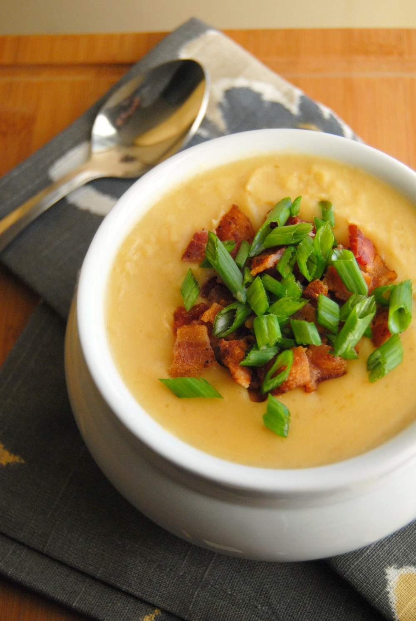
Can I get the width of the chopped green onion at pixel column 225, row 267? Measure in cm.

About 0.6 cm.

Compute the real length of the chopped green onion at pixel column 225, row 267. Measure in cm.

About 2.2 cm.

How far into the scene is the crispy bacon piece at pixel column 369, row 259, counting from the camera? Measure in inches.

About 10.2 in.

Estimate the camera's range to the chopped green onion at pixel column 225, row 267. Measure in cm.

About 25.7 cm.

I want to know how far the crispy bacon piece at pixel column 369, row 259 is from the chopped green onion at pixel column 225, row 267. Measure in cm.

About 4.2 cm.

